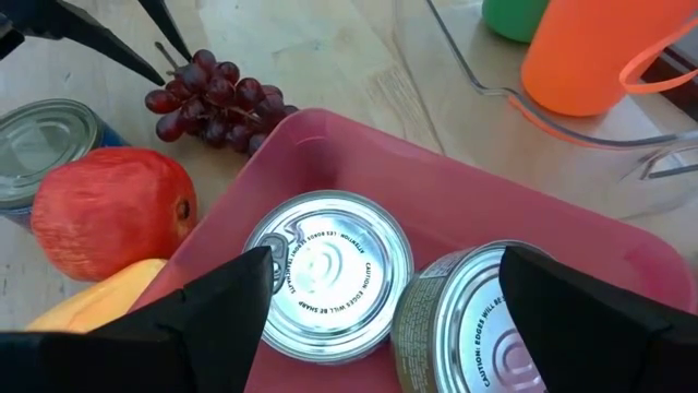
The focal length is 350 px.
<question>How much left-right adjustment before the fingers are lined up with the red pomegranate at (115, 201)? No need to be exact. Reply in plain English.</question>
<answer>My estimate is 123mm left.</answer>
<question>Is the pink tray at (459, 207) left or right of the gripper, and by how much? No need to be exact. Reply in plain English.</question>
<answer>Something like 42mm right.</answer>
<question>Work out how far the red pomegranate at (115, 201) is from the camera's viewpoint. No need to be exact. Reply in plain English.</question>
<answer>166mm from the camera.</answer>
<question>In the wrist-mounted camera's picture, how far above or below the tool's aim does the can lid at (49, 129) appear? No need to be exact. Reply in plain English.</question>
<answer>19mm up in the wrist view.</answer>
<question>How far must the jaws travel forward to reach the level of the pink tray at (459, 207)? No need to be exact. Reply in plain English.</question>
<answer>Around 65mm to go.</answer>
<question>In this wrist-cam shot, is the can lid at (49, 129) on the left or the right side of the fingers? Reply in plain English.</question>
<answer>My answer: left.</answer>
